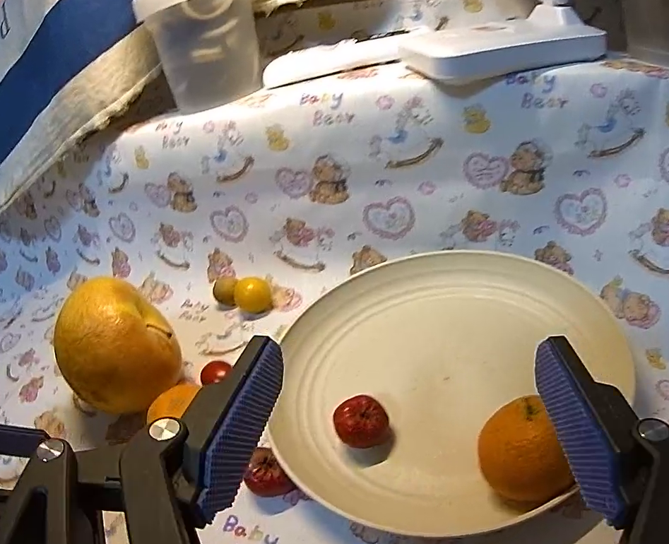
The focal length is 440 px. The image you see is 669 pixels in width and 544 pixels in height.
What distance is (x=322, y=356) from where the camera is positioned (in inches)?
10.42

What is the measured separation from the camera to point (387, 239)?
30.7 cm

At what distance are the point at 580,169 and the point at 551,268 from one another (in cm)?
6.6

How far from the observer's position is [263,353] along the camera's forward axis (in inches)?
4.10

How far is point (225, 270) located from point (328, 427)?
187 millimetres

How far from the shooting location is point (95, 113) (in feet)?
1.003

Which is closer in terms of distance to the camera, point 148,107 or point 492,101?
point 492,101

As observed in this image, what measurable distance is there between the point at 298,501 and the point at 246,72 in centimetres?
29.2

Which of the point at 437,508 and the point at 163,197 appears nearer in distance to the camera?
the point at 437,508

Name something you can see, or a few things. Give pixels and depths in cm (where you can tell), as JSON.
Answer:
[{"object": "red fruit", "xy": [362, 421], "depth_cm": 19.9}, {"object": "clear plastic cup", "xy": [205, 34]}, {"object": "white desk lamp", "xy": [502, 41], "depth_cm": 21.1}, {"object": "cream plate", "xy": [446, 317], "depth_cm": 26.5}]

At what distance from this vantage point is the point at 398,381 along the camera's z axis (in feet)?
0.780

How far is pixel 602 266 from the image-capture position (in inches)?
9.88

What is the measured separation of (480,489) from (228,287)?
0.235 metres

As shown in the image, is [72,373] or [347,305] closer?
[72,373]

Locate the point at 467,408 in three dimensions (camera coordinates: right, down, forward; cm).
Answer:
(6.6, 7.2, 21.0)

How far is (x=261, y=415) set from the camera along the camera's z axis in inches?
3.83

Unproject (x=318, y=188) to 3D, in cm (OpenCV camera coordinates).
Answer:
(-1.1, -5.8, 30.0)

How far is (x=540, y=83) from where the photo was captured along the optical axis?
0.700ft
